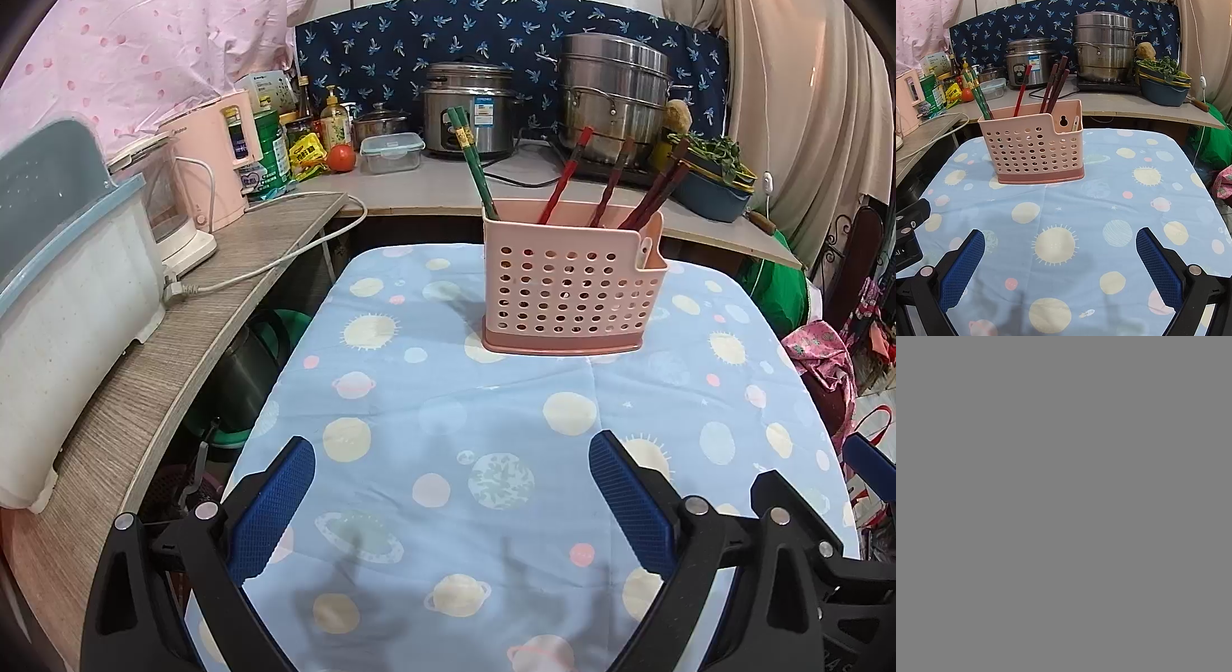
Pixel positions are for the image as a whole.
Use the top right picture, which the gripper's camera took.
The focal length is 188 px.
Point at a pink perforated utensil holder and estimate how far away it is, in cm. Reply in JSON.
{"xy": [1034, 148], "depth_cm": 33.0}
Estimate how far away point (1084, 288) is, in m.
0.22
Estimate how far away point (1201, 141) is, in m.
0.71
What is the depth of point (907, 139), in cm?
51.1
